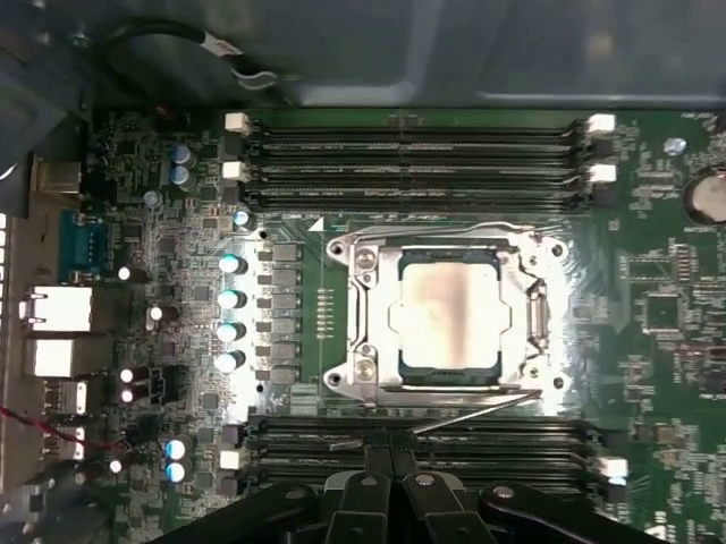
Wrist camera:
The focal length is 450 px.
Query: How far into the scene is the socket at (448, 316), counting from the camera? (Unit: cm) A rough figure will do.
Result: 19 centimeters
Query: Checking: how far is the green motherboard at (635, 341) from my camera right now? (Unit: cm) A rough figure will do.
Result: 19 centimeters
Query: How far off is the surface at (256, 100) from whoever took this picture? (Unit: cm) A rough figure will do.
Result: 20 centimeters
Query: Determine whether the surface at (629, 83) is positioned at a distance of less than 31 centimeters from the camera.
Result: yes
